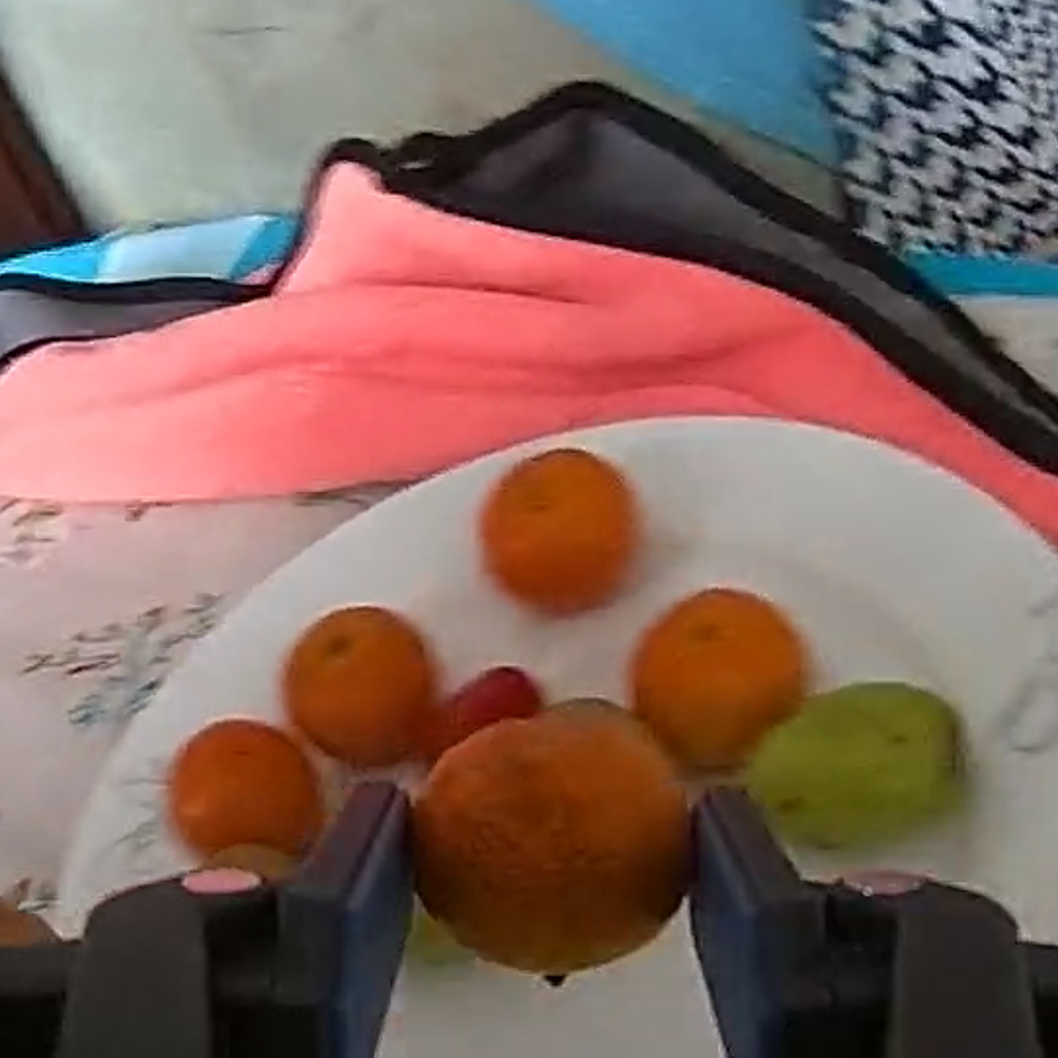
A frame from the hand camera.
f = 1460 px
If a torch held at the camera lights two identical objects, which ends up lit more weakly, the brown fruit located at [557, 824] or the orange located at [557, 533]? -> The orange
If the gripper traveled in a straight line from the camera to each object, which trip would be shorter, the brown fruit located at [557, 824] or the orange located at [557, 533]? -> The brown fruit
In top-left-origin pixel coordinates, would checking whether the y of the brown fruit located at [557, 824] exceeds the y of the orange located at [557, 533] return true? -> Yes
